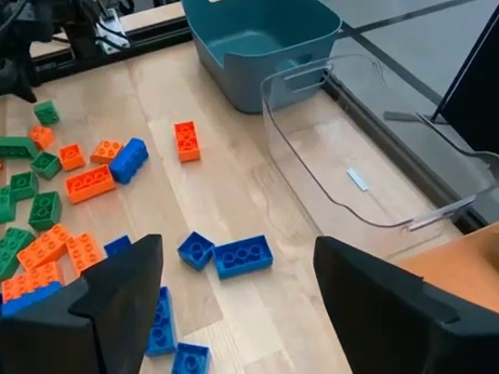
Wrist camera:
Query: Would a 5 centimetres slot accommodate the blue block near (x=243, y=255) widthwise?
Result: Yes.
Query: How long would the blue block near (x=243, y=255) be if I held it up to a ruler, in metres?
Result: close to 0.07 metres
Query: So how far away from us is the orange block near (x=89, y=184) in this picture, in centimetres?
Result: 49 centimetres from the camera.
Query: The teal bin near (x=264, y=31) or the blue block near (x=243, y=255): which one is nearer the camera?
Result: It looks like the blue block is nearer.
